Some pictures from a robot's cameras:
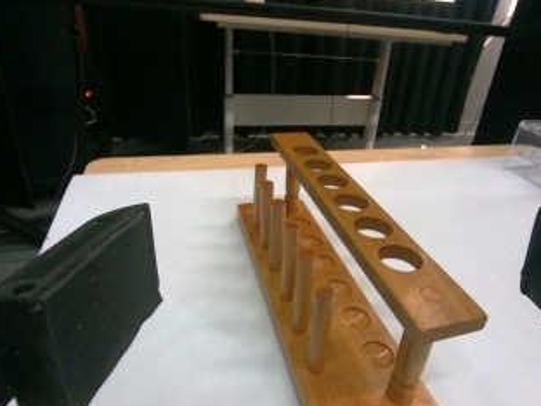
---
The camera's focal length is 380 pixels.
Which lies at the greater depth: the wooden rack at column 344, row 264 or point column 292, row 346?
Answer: The wooden rack at column 344, row 264.
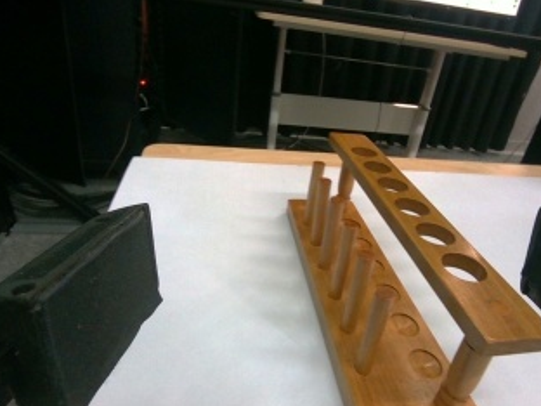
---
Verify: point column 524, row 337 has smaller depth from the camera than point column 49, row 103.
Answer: Yes.
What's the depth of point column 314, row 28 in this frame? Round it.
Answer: 49 inches.
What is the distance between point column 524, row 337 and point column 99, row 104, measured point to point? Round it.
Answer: 57 inches.
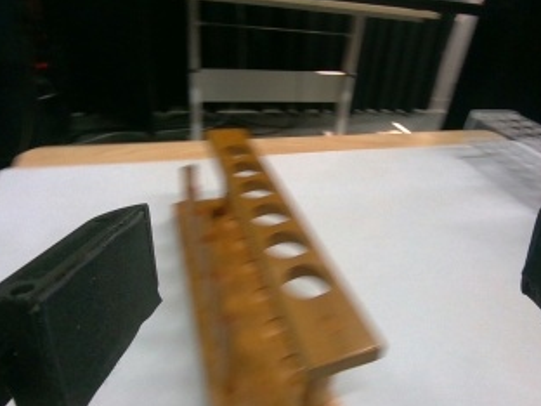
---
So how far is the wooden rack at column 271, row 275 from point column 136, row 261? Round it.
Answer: 4 inches.
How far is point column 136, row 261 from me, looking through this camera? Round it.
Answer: 3 inches.
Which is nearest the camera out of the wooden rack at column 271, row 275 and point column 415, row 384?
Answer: The wooden rack at column 271, row 275.
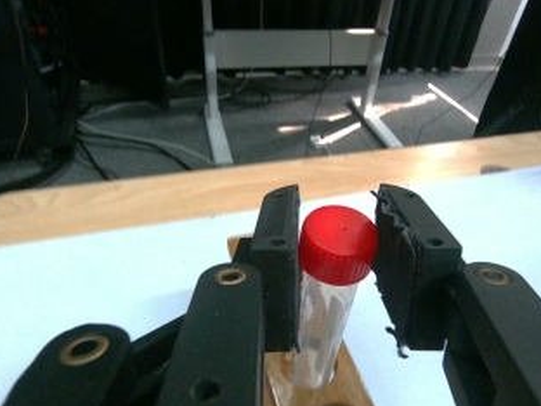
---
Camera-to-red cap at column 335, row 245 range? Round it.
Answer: 3 inches.
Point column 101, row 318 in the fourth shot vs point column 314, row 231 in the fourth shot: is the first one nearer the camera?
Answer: No.
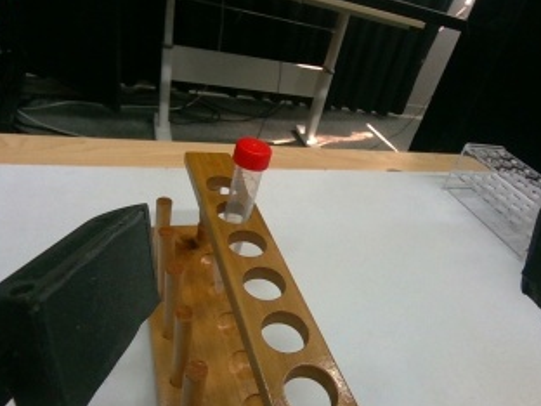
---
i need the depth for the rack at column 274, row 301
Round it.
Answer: 7 inches.
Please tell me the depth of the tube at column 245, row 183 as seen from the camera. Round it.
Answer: 9 inches.
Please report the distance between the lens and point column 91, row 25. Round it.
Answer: 58 inches.
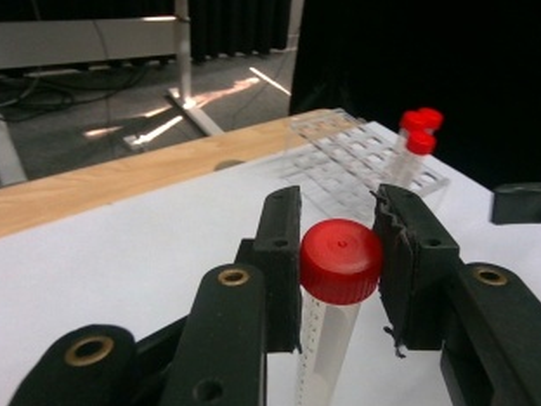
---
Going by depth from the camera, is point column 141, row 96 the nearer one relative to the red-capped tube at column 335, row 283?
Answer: No.
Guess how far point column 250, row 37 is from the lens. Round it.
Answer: 93 inches.
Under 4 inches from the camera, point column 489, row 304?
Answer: Yes.
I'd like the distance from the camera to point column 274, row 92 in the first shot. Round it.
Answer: 83 inches.
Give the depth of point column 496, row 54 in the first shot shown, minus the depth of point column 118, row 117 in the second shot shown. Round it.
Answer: 43 inches.
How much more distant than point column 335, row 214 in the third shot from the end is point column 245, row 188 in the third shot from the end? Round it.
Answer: 12 inches.
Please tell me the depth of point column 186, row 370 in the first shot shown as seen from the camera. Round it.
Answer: 9 inches.
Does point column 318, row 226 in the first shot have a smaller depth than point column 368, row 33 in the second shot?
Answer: Yes.
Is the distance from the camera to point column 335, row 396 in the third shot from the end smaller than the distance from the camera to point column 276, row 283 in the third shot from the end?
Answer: No.
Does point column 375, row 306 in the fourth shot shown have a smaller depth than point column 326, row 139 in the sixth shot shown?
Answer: Yes.
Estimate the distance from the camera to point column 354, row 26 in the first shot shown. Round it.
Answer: 49 inches.
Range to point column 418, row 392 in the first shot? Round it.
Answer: 8 inches.
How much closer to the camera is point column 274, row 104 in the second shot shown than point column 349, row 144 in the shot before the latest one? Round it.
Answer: 15 inches.
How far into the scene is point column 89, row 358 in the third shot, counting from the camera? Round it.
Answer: 3 inches.
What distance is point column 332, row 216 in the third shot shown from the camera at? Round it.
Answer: 15 inches.
